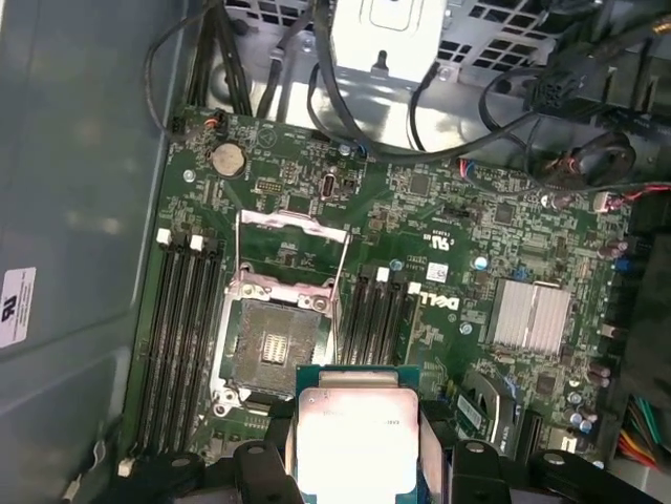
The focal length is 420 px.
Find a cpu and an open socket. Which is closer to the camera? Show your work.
Cpu: at (356, 436), depth ≈ 14.2 cm
Open socket: at (275, 341), depth ≈ 26.9 cm
Compare the depths: 14.2 < 26.9
Answer: cpu
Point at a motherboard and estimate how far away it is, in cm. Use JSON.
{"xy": [451, 210], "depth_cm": 26.5}
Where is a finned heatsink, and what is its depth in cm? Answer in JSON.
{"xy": [533, 315], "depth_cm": 26.5}
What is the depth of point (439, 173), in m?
0.270
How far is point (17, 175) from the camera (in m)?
0.145
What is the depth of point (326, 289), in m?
0.259
